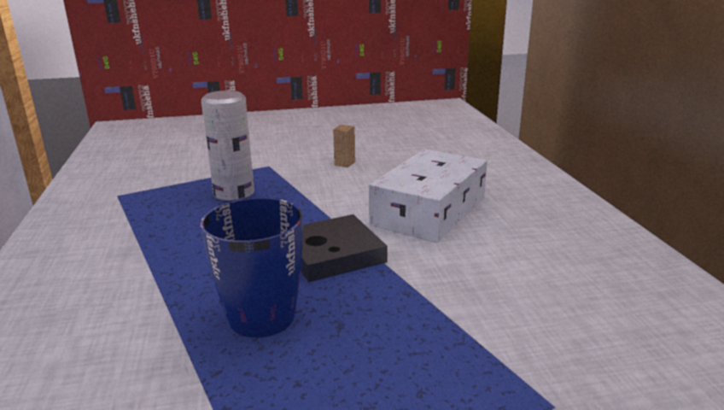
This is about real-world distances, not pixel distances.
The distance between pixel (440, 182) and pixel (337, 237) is 14.1 centimeters.
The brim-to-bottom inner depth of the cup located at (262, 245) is 9.3 centimeters.
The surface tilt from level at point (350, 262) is 90 degrees.
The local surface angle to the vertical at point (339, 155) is 0 degrees.
